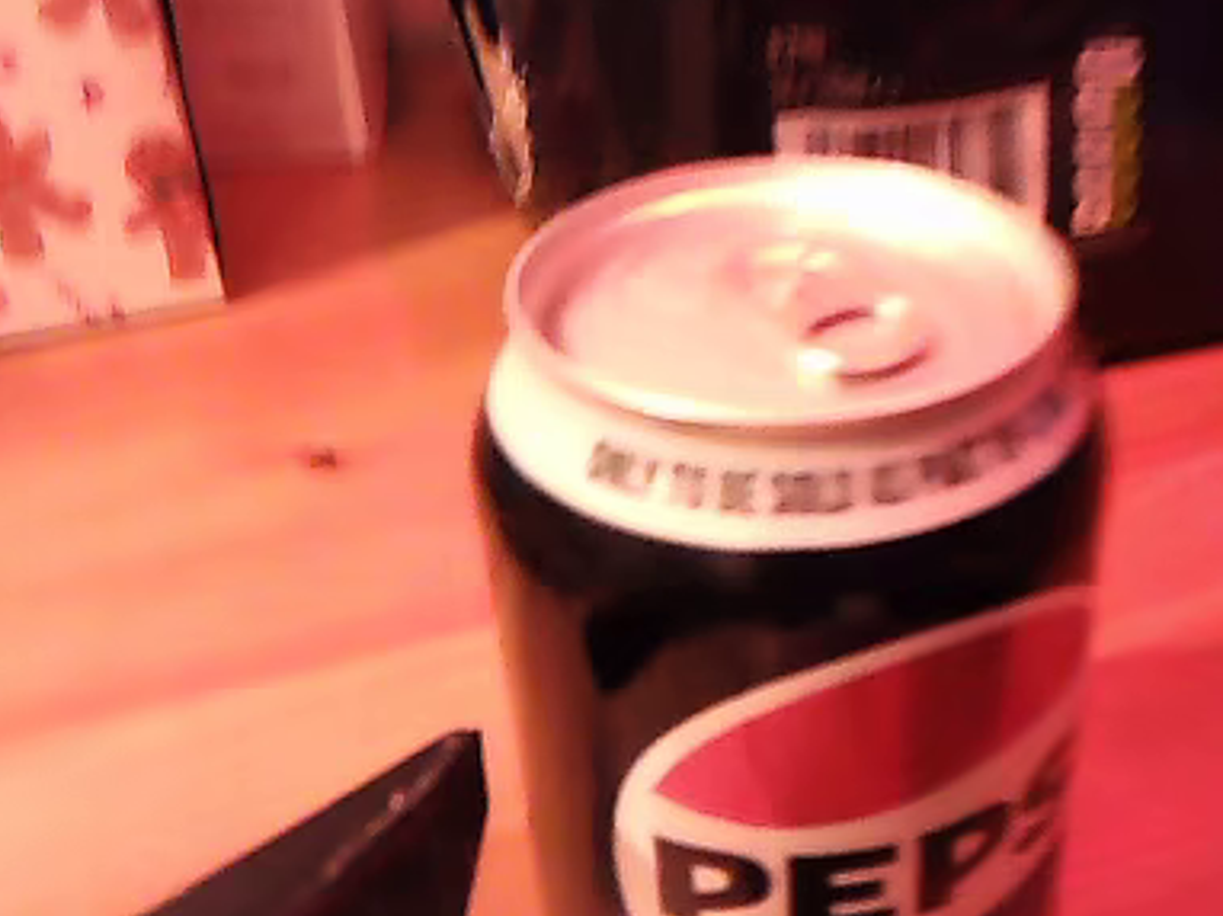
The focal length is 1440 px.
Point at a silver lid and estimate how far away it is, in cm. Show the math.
Location: (750, 296)
Edges: (507, 294), (1074, 294)
Size in pixels = 1074 - 507 = 567 px
Physical size ≈ 5.3 cm
Depth = focal length · physical size / size in pixels = 1440 · 5.3 / 567 = 13.5 cm
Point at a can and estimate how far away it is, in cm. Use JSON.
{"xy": [792, 424], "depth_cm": 11.8}
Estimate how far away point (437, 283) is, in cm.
38.6
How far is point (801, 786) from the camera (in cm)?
13.2
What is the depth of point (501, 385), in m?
0.135
